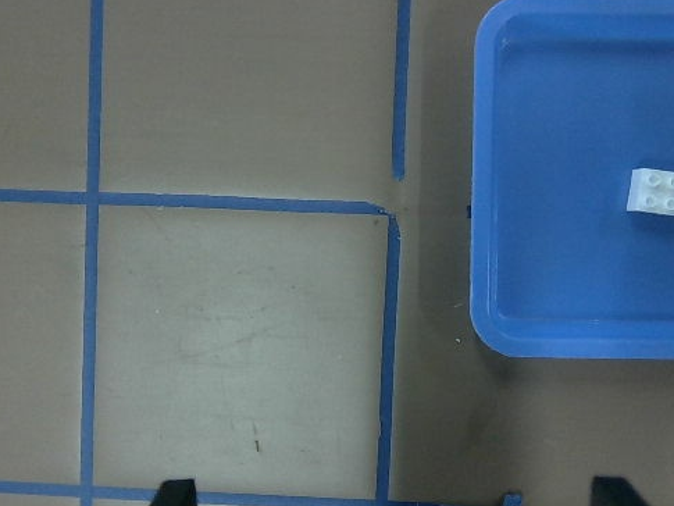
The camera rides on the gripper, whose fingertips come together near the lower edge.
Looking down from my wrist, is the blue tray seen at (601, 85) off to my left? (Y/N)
N.
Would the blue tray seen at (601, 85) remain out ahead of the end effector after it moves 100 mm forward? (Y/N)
Y.
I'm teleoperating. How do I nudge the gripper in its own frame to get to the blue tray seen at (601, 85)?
Right: 182 mm, then up: 149 mm, then forward: 359 mm.
